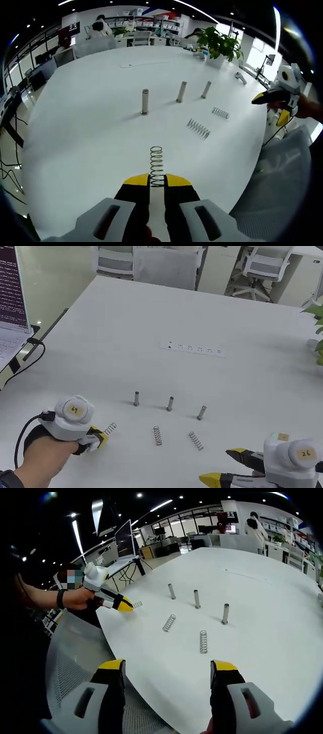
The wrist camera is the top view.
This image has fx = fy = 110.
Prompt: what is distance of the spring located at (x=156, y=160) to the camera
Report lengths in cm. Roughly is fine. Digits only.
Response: 17

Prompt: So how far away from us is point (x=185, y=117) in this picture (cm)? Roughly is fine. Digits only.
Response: 24

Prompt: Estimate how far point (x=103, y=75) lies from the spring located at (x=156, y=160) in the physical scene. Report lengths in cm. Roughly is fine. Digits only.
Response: 38

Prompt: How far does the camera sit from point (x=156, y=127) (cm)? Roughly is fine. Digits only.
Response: 21

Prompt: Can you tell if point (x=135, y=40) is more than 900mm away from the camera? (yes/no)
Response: Yes

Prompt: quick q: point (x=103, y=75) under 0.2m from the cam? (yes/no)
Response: No

